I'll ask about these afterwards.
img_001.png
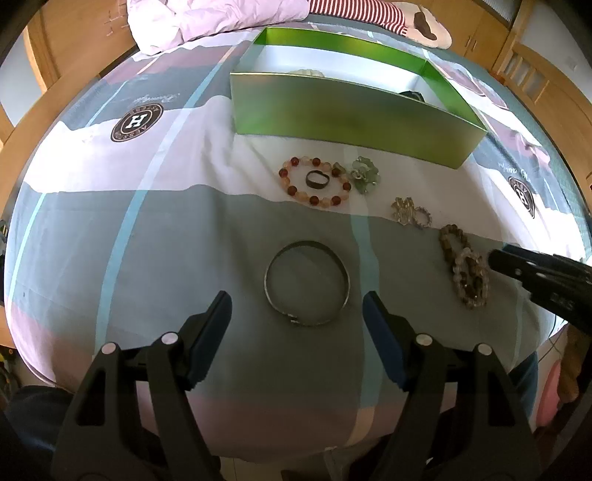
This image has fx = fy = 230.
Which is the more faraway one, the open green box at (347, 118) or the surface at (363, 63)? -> the surface at (363, 63)
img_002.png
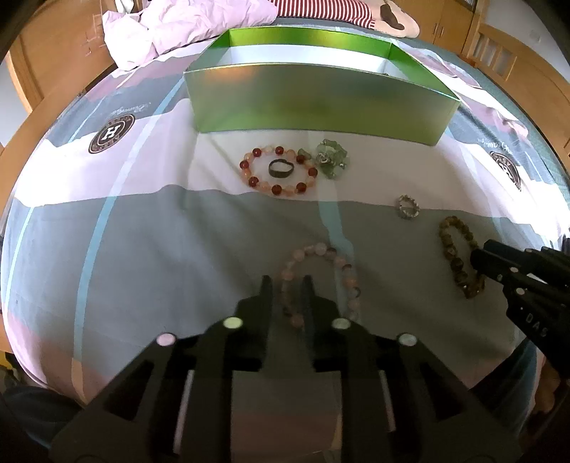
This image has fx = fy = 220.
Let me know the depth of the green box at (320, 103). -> 0.174 m
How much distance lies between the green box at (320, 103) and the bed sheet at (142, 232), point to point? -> 0.186 m
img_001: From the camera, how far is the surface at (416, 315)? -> 0.150 m
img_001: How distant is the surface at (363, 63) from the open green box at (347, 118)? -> 0.203 m
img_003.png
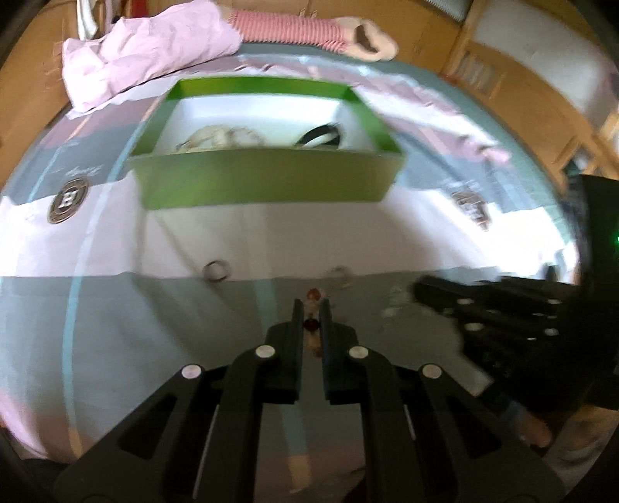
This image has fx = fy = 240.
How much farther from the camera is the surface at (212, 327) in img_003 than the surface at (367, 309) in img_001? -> 0.055 m
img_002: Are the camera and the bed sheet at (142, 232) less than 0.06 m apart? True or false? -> false
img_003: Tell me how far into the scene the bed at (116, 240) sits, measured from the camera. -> 0.182 m
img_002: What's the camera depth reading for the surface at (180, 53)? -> 0.362 m
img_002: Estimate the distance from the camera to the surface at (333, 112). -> 0.182 m
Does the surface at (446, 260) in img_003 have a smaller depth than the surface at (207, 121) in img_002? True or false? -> false
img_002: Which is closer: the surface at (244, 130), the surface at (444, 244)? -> the surface at (444, 244)
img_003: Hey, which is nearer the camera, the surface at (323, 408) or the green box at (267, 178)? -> the surface at (323, 408)
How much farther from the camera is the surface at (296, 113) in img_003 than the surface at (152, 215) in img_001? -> 0.182 m
